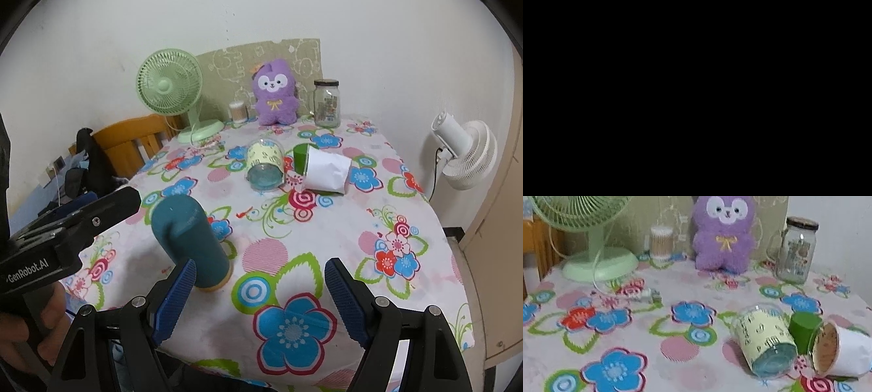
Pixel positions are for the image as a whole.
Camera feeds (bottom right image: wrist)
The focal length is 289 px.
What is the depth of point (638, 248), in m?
0.669
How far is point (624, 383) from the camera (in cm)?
31.7
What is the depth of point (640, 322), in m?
0.426
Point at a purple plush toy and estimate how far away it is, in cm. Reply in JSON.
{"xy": [723, 224], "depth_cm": 58.8}
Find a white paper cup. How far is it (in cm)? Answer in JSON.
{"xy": [843, 350], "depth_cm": 33.5}
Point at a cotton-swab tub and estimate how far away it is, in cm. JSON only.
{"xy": [661, 242], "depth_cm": 63.1}
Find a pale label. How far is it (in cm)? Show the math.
Position in the image: (767, 341)
Edge pixels: (740, 344), (784, 322)
Size in pixels = √((784 - 740)² + (344 - 322)²) = 49 px
Physical size ≈ 6.1 cm
Distance from the camera = focal length · physical size / size in pixels = 289 · 6.1 / 49 = 36.0 cm
